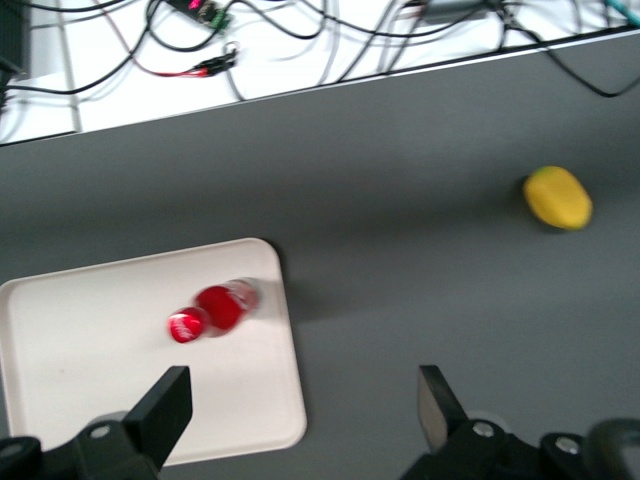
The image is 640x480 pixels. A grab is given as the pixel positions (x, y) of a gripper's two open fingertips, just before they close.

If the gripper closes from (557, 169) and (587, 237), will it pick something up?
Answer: No

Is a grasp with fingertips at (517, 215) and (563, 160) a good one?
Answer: Yes

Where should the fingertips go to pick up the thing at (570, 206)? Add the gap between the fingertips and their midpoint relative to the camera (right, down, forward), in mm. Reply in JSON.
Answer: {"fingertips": [[532, 168], [569, 232]], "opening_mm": 90, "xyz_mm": [276, -49, 466]}

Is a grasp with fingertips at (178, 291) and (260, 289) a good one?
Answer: No

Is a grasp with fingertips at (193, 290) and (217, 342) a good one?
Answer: Yes

